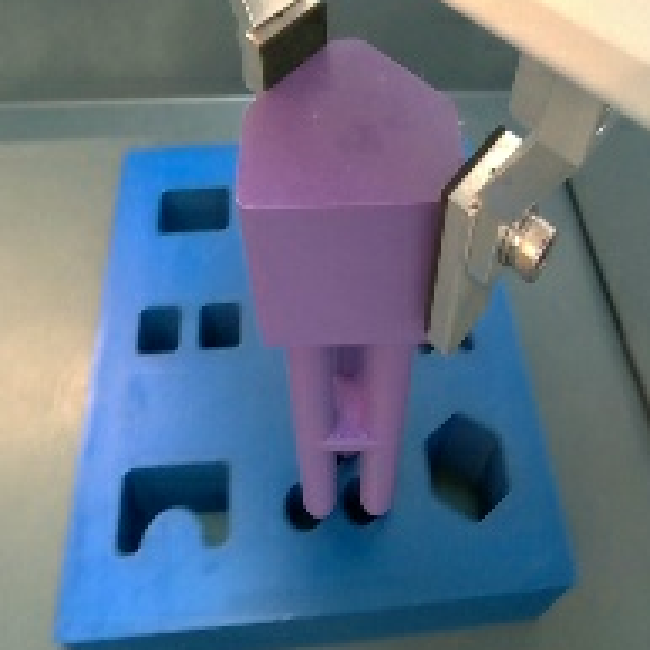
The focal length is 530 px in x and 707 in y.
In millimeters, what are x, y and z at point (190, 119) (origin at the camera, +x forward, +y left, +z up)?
(439, 111, 127)

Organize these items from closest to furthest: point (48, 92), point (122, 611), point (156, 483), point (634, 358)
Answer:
point (122, 611)
point (156, 483)
point (634, 358)
point (48, 92)

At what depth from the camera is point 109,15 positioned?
1.358 feet

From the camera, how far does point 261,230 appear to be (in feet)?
0.394

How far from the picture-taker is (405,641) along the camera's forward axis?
0.263 meters

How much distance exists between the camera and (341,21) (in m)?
0.426

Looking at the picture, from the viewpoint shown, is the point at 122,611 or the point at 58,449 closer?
the point at 122,611

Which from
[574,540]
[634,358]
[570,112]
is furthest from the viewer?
[634,358]

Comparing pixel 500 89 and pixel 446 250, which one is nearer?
pixel 446 250

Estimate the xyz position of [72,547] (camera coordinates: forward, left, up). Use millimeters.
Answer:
(232, 112, -74)

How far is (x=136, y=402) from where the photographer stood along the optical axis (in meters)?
0.264

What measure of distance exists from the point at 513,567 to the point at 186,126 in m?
0.349

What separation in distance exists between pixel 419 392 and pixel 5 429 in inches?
9.54

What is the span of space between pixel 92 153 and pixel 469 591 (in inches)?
14.38

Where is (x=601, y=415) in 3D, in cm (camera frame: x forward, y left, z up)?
(32.2, -17.4, -4.3)

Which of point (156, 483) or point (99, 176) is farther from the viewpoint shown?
point (99, 176)

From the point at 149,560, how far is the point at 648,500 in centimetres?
27.5

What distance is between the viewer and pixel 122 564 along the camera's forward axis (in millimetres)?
229

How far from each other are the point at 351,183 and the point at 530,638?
23.0 centimetres

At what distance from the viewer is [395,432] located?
0.188 metres

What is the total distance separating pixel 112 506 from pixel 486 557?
0.171 meters

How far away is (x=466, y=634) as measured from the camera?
0.868 ft

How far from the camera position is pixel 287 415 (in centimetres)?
26.3
